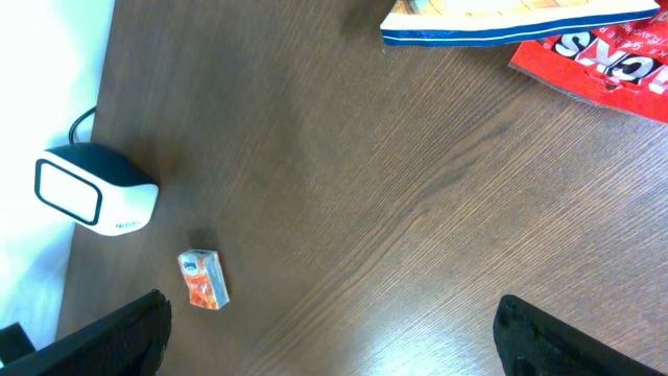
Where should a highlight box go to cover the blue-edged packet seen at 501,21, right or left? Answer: right
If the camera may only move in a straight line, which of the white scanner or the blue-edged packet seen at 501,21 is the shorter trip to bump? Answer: the blue-edged packet
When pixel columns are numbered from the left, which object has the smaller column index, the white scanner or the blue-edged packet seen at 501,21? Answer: the white scanner
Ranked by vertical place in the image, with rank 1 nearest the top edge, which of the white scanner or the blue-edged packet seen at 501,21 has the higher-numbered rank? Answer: the white scanner
